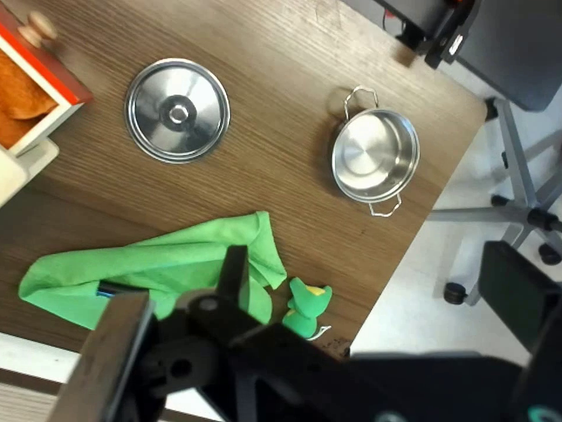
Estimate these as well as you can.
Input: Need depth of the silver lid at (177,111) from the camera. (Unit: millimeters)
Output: roughly 423 millimeters
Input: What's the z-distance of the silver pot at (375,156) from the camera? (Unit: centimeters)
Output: roughly 48.4 centimeters
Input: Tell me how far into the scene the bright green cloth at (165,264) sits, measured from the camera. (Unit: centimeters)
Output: roughly 43.7 centimeters
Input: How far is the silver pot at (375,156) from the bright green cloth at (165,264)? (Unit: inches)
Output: roughly 10.1 inches
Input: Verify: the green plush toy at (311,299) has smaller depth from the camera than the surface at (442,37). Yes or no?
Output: no
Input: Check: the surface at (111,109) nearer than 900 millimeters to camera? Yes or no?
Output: yes
